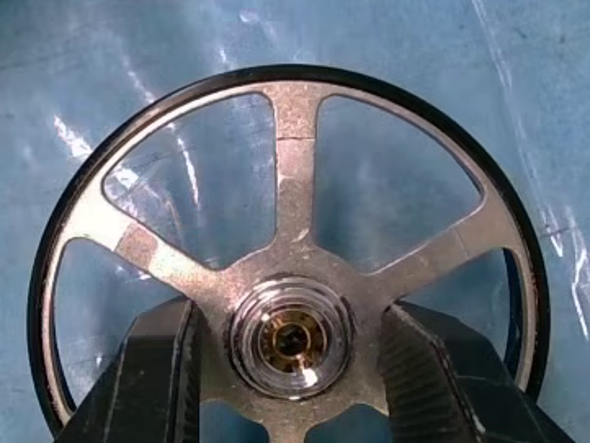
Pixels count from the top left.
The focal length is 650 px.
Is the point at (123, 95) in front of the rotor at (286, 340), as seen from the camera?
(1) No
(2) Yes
(1)
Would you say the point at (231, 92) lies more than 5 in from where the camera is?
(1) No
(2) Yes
(1)
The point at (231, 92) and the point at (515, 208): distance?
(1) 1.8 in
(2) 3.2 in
(1)
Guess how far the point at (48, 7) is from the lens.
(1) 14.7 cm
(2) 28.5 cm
(1)
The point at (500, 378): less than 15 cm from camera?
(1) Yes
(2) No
(1)
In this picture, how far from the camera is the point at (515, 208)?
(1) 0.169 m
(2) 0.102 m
(2)
